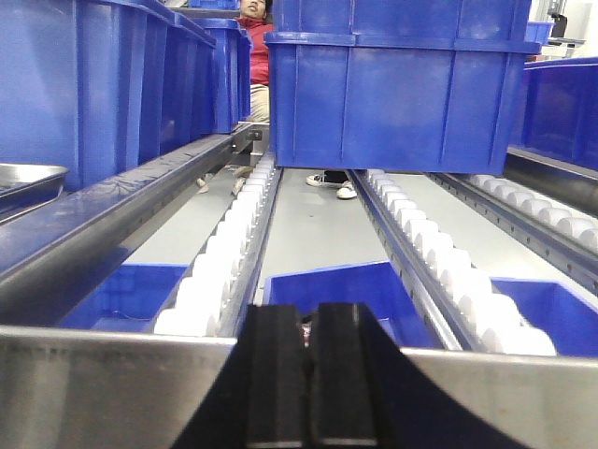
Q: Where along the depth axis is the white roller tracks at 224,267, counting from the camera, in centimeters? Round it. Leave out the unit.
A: 29
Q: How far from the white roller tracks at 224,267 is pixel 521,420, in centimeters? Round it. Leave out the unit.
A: 18
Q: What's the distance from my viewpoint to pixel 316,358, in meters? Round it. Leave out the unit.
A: 0.09
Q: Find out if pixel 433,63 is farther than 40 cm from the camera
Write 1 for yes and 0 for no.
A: 1
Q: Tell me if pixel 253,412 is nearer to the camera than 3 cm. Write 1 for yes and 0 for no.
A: 0
